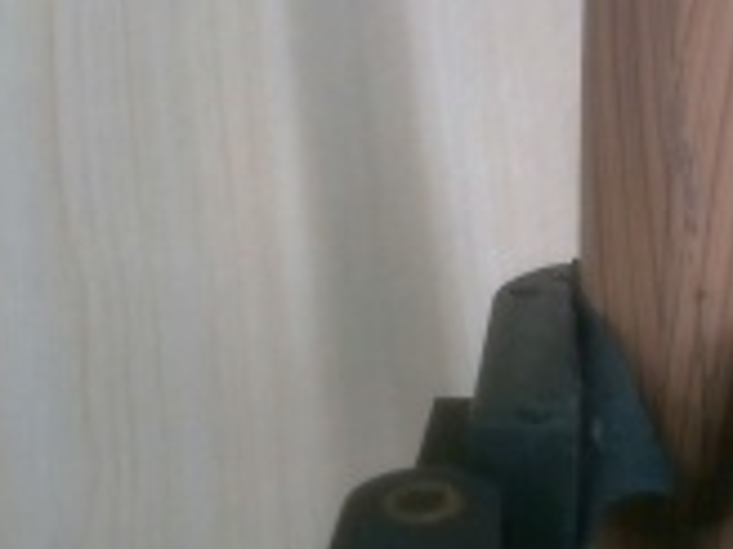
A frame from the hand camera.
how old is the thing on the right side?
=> can't tell from the photo
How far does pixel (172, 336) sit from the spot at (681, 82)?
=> 4.8 in
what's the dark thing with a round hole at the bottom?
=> part of the gripper
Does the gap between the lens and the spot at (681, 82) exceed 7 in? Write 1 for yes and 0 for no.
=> 0
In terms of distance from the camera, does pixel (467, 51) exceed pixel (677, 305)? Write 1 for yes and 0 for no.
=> 1
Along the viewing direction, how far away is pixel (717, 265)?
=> 3.4 in
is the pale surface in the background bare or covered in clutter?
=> bare, as far as is visible
